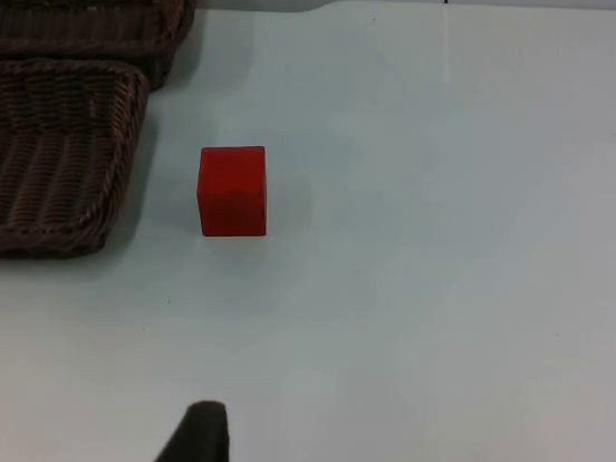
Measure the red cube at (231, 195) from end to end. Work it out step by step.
Physical size ≈ 6.6 cm
Edge pixels: (231, 147), (231, 236)
Size in pixels = 236 - 147 = 89 px
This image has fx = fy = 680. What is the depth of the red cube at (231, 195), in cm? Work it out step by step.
Distance from the camera = focal length * physical size / size in pixels = 680 * 6.6 / 89 = 50.4 cm
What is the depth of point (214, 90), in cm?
63.8
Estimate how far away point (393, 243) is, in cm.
50.9
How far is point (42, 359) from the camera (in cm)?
45.5
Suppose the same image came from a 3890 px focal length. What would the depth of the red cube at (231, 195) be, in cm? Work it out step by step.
Distance from the camera = focal length * physical size / size in pixels = 3890 * 6.6 / 89 = 288.5 cm
